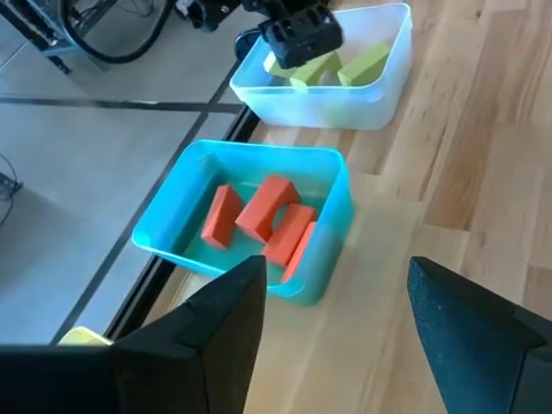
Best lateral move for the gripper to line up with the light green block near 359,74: right.
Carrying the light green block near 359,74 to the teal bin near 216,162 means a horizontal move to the left in the frame.
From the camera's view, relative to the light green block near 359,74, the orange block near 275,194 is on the left.
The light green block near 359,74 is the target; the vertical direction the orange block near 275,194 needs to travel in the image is up.
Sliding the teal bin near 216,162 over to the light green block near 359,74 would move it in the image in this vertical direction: up.
